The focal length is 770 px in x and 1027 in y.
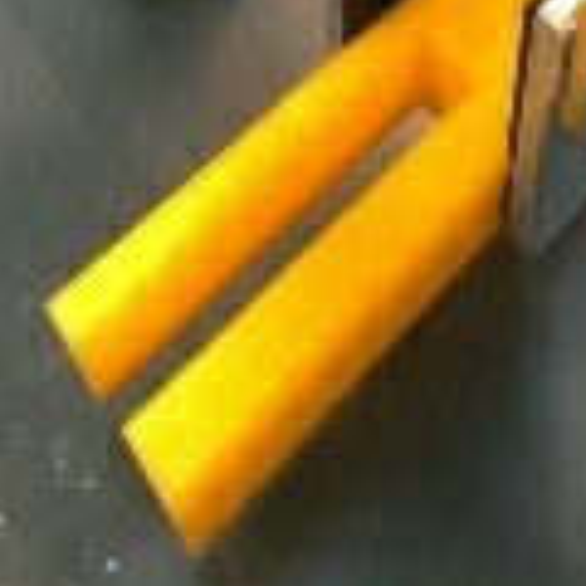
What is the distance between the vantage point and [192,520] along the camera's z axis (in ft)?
0.370

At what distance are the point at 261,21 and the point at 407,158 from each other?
9.0 cm

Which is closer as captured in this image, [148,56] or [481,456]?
[481,456]

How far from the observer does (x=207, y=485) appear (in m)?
0.112

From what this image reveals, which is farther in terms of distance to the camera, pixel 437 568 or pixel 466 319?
pixel 466 319

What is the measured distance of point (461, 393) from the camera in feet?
0.492

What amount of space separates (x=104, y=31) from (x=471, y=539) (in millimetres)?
141

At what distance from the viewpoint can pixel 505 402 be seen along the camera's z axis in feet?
0.484

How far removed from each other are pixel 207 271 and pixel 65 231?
0.060 meters

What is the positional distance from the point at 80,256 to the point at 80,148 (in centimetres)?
2.5

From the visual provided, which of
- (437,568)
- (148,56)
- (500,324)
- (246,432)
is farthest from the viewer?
(148,56)

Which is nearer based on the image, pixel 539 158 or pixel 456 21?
pixel 539 158

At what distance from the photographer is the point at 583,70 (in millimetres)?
104

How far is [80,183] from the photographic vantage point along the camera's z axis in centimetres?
18.8

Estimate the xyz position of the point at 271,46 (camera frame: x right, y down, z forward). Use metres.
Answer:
(-0.005, -0.048, 0.202)

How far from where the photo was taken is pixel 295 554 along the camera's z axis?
0.140m

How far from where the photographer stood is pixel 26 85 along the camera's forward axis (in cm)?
20.6

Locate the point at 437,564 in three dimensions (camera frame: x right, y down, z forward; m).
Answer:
(0.026, 0.036, 0.135)

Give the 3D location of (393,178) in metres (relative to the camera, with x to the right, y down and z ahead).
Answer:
(0.017, -0.014, 0.128)

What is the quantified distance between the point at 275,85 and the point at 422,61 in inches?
2.33

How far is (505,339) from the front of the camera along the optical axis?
6.06 inches

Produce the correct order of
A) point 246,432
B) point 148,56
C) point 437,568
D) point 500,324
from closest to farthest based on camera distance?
point 246,432, point 437,568, point 500,324, point 148,56

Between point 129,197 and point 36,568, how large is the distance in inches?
2.62
